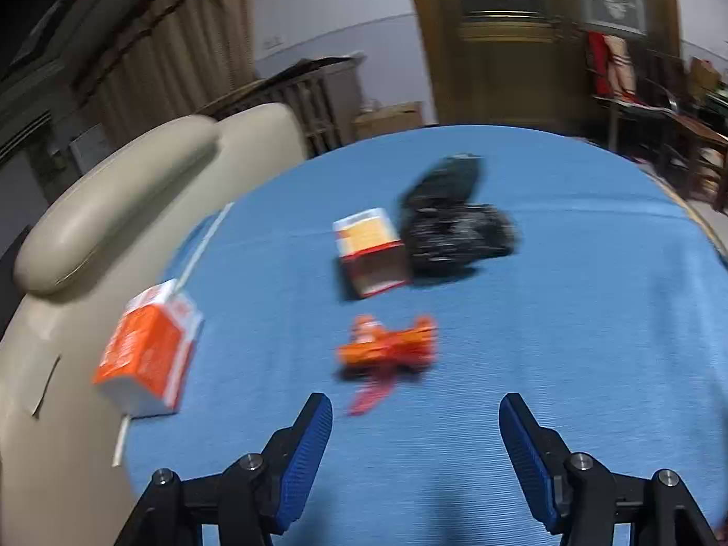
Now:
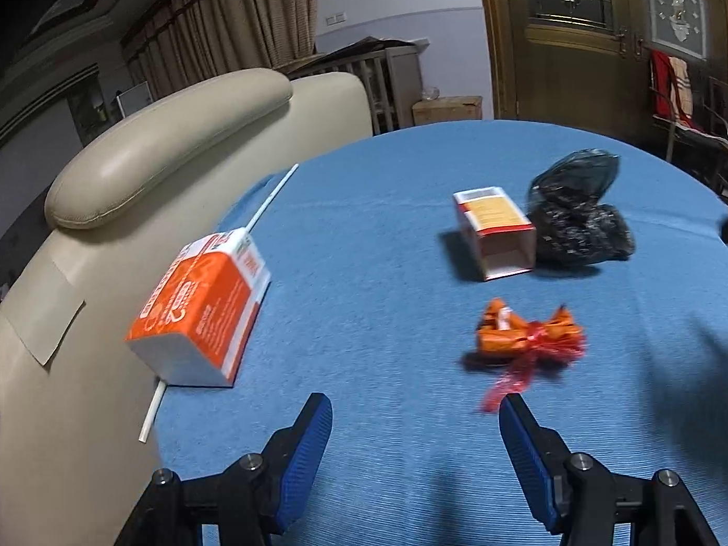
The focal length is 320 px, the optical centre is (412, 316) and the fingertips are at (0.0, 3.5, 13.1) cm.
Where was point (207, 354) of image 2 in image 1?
[152, 389]
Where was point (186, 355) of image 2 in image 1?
[136, 391]
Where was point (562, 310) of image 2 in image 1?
[421, 317]
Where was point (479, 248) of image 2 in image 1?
[352, 271]
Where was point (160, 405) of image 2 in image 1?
[127, 434]
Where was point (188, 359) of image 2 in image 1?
[138, 395]
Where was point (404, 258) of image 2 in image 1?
[304, 285]
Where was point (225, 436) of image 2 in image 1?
[173, 453]
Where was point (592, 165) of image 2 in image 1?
[455, 172]
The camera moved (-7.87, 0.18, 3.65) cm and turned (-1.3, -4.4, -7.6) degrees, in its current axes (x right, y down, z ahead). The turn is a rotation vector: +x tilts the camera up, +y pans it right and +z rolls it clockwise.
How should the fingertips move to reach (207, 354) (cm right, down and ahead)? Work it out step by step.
Match in image 1: (152, 389)
Lens distortion: too large to triangulate
Estimated depth ≈ 19.7 cm
Right of the camera ≈ -14.9 cm
Down from the camera ≈ 2.8 cm
From the fingertips = (right, down, depth) - fingertips = (-14.9, 2.8, 19.7) - (0.0, 3.5, 13.1) = (-14.9, -0.7, 6.6) cm
Between the fingers? no
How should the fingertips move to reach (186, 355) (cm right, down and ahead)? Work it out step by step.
Match in image 1: (136, 391)
Lens distortion: too large to triangulate
Estimated depth ≈ 19.5 cm
Right of the camera ≈ -16.9 cm
Down from the camera ≈ 2.9 cm
From the fingertips = (right, down, depth) - fingertips = (-16.9, 2.9, 19.5) - (0.0, 3.5, 13.1) = (-16.9, -0.6, 6.4) cm
Between the fingers? no
